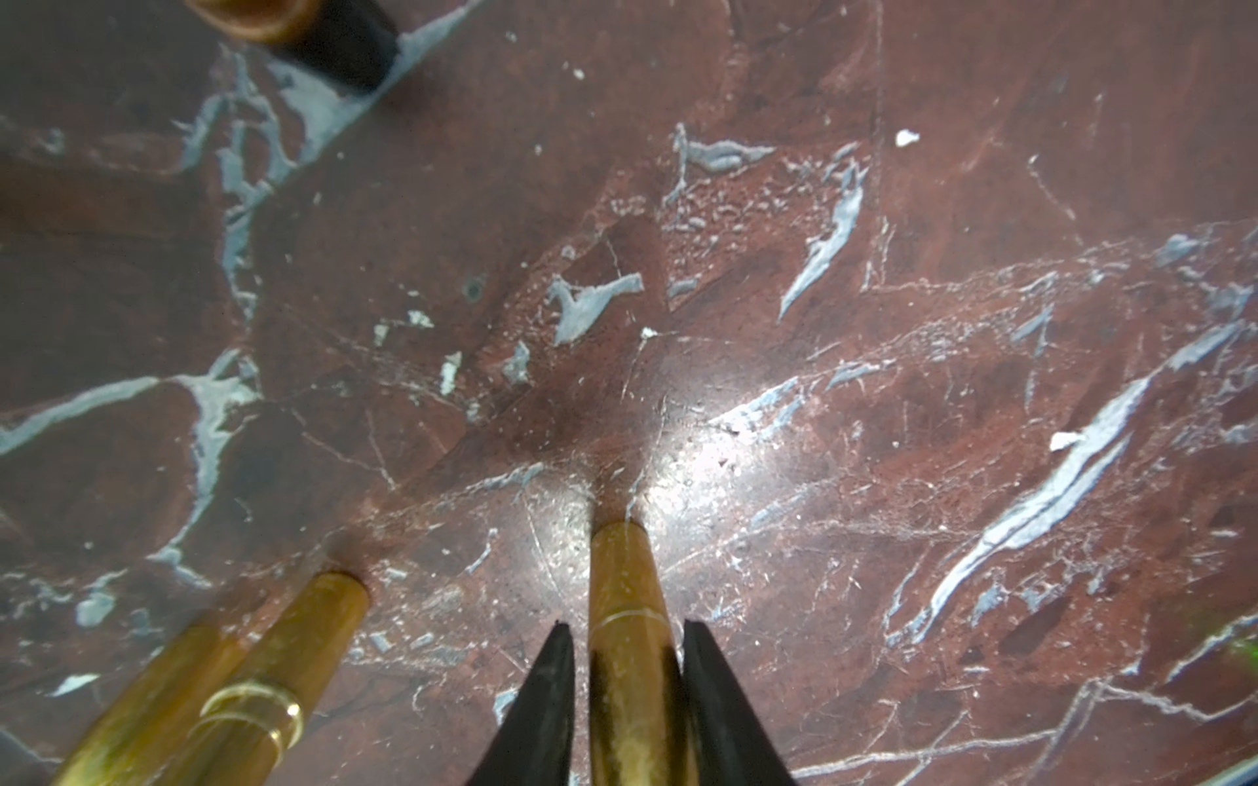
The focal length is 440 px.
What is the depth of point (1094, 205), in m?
0.12
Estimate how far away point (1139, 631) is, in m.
0.16
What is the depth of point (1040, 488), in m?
0.14
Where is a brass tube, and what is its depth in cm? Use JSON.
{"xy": [639, 735], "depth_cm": 7.4}
